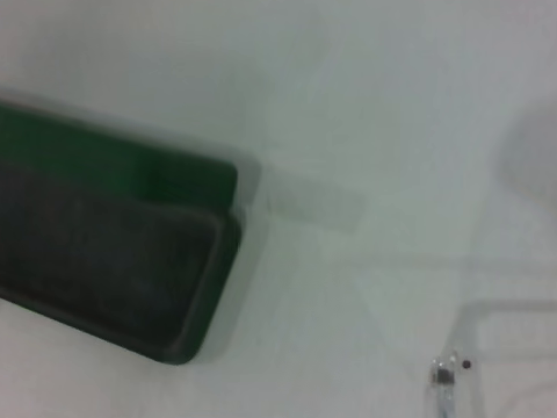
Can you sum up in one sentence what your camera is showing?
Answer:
A blurry view of a dark green and blackish container at the left on a pale surface, with a small shiny item at the lower right.
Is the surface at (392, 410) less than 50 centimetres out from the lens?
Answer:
yes
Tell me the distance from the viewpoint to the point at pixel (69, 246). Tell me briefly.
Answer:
About 30.7 centimetres.
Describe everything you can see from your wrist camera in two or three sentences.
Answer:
A dark green, rounded rectangular container with a blackish section along its lower side reaches in from the left edge, lying on a plain whitish surface. At the lower right there is a small shiny, clear-looking item with a dark spot beside it, and faint grey outlines or shadows near the right edge. The rest of the surface is empty, and the picture is rather blurry.
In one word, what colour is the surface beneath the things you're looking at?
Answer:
White
